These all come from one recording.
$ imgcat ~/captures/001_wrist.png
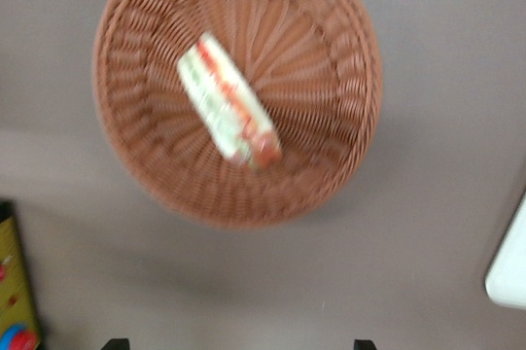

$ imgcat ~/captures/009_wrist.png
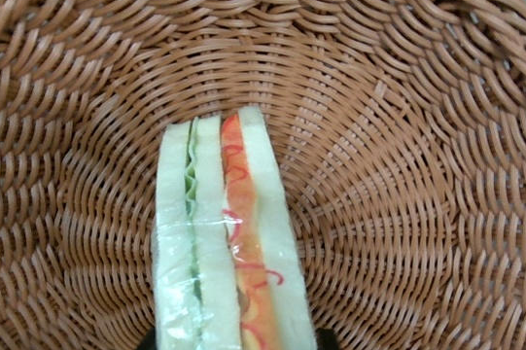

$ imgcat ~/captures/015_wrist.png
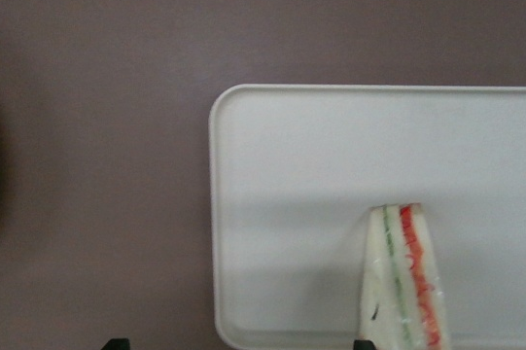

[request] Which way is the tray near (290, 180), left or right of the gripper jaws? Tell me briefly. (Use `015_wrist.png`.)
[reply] Right, as far as I can tell.
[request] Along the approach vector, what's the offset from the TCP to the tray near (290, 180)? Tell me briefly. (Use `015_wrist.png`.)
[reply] The tray near (290, 180) is 8.3 inches ahead.
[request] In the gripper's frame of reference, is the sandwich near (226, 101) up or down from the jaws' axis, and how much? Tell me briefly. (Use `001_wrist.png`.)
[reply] 5.2 inches up in the tool frame.
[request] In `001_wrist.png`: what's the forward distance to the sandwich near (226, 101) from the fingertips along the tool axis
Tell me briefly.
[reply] 8.1 inches forward.
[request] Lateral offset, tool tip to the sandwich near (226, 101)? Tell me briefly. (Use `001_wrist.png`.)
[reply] That's 1.1 inches left.
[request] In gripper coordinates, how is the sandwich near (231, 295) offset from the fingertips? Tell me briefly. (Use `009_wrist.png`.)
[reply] Estimate: 0.1 inches left, 1.4 inches up and 1.4 inches back.
